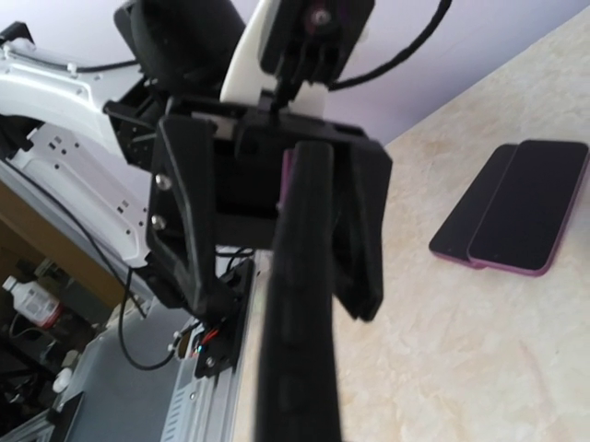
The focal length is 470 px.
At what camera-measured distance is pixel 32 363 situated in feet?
10.465

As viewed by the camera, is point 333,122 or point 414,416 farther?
point 414,416

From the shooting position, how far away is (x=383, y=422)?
1.143ft

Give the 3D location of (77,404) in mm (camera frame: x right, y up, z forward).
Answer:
(-384, -332, 774)

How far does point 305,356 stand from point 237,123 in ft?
0.521

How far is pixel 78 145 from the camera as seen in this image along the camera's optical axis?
0.503m

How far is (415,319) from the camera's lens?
0.403m

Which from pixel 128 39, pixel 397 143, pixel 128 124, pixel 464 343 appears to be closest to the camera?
pixel 128 39

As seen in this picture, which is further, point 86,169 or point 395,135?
point 395,135

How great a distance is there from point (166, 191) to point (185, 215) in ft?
0.125

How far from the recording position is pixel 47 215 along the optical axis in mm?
800

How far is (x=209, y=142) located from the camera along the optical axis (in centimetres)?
18.3

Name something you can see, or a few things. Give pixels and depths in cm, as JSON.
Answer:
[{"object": "phone", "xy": [300, 305], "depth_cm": 7.5}]

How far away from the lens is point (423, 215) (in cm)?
50.0

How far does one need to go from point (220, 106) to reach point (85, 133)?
7.97 inches

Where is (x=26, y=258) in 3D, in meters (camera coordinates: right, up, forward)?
(-4.067, -0.572, 6.659)

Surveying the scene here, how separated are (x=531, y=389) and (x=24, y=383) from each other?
12.399ft

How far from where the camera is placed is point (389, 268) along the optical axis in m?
0.479
